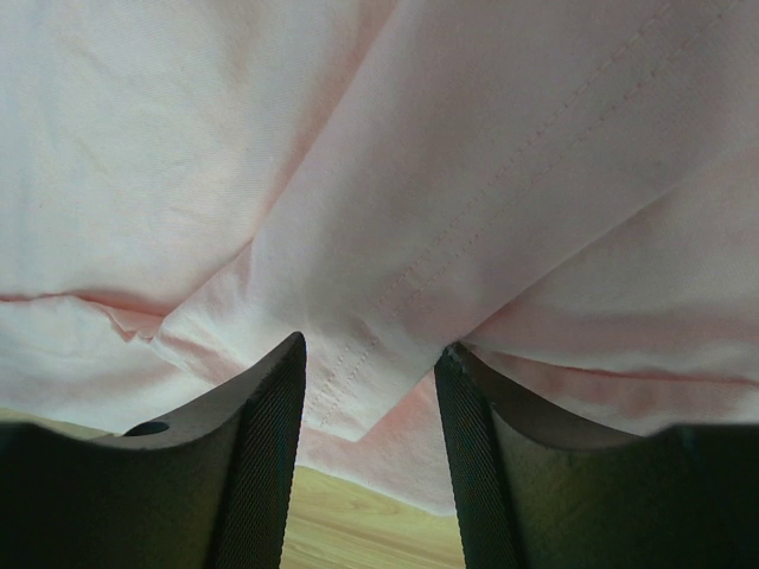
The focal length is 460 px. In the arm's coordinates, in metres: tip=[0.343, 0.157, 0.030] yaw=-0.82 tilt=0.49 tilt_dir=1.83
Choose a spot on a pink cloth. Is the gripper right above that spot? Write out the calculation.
Pink cloth: pixel (394, 180)
Going straight down, the gripper lands at: (380, 331)
Gap right in the image ≈ 0.004 m
Gap up in the image ≈ 0.054 m
Image right, in the arm's axes = (cos(yaw), sin(yaw)) = (cos(-0.82), sin(-0.82)) = (0.682, -0.731)
Image up, in the arm's axes = (-sin(yaw), cos(yaw)) = (0.731, 0.682)
Move = gap right · image right + gap up · image up = 0.004 · (0.682, -0.731) + 0.054 · (0.731, 0.682) = (0.042, 0.034) m
New position = tip + move = (0.343, 0.157) + (0.042, 0.034) = (0.385, 0.191) m
Distance to move = √(0.042² + 0.034²) = 0.054 m
Lined up (within 0.02 m)? 0.054 ≥ 0.02, so no
